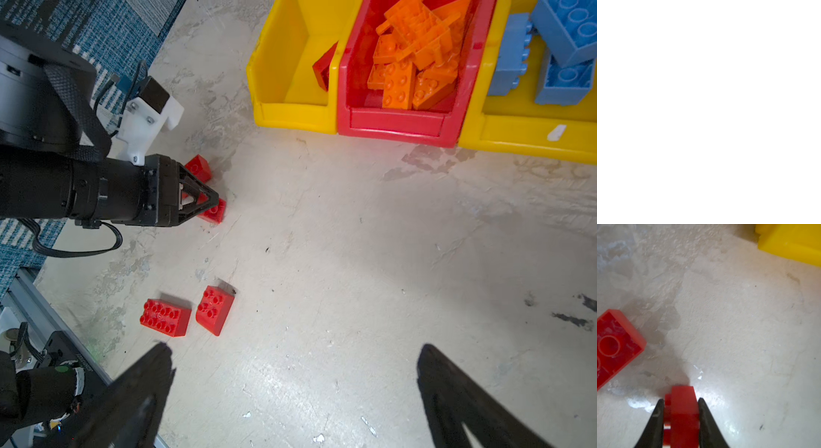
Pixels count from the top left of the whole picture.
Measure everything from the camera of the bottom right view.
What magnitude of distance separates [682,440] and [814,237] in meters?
0.140

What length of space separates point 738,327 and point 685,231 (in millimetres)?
88

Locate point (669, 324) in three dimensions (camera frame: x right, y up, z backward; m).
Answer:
(-0.034, 0.009, -0.100)

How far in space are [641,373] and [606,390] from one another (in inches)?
1.25

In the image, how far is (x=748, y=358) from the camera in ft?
0.441

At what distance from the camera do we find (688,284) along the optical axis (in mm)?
101

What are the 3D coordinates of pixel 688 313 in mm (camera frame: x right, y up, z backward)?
(-18, 18, -105)

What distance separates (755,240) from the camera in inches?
4.60

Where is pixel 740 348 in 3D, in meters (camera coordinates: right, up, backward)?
(0.028, -0.010, -0.129)

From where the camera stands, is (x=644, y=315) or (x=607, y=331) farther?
(x=644, y=315)

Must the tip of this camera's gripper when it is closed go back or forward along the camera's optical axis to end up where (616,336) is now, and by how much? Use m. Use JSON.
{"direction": "back", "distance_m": 0.024}

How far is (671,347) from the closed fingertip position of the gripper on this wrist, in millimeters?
42

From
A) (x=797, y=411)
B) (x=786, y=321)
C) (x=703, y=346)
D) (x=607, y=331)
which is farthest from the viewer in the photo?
(x=797, y=411)

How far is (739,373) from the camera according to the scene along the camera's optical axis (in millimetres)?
134

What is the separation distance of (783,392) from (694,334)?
0.382 ft

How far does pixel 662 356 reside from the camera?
0.335 feet

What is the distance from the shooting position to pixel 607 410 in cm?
9.1

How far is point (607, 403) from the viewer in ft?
0.296

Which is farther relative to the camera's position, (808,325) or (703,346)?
(808,325)

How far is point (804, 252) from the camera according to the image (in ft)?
0.317

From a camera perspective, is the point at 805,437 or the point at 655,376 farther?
the point at 805,437

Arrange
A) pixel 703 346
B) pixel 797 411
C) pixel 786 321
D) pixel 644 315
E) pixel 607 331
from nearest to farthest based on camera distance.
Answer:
1. pixel 607 331
2. pixel 644 315
3. pixel 703 346
4. pixel 786 321
5. pixel 797 411

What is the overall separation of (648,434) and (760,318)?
0.123 m

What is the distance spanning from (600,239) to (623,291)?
0.036 metres

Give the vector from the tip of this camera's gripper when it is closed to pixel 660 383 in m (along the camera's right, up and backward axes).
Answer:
(-0.021, 0.009, -0.012)

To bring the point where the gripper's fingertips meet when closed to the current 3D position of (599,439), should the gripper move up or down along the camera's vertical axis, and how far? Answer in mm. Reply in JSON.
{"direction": "down", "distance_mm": 36}

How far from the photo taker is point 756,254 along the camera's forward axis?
0.120 metres
